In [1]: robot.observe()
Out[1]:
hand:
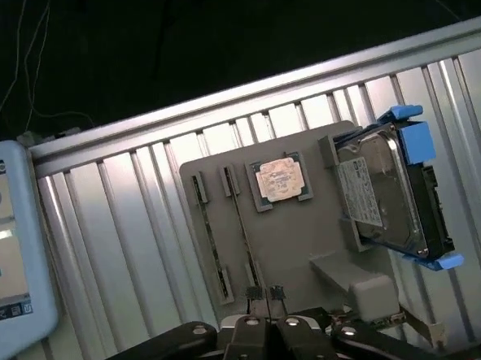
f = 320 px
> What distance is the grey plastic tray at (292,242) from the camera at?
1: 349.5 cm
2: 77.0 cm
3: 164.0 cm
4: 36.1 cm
4
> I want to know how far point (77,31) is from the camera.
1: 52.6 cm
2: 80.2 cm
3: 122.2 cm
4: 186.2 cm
3
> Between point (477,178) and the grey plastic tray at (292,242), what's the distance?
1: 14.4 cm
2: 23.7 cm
2
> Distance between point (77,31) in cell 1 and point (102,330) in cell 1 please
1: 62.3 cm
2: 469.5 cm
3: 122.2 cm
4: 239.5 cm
3
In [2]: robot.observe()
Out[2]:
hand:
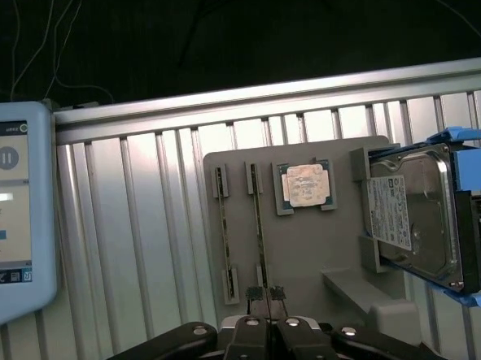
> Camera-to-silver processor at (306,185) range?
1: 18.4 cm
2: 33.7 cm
2
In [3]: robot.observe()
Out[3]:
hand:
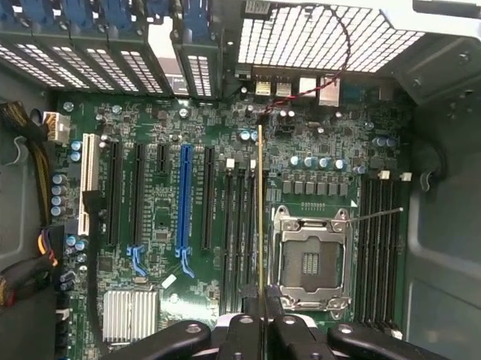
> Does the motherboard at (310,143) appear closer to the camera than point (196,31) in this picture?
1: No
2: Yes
1
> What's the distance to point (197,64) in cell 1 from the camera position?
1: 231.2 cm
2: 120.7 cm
2
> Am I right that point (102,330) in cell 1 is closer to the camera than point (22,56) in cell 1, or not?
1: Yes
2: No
1
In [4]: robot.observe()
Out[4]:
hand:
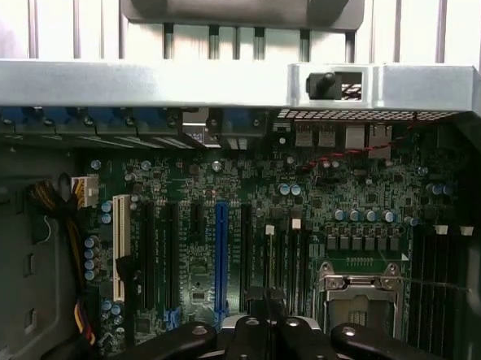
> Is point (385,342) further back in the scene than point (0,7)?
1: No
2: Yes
1
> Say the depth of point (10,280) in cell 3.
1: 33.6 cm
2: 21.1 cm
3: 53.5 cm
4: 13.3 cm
2
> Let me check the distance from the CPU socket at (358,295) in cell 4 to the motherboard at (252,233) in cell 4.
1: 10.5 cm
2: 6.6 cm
1
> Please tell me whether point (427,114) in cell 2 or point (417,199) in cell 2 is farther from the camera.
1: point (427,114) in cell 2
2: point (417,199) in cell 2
1
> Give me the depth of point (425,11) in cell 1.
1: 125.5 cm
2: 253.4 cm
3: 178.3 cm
1
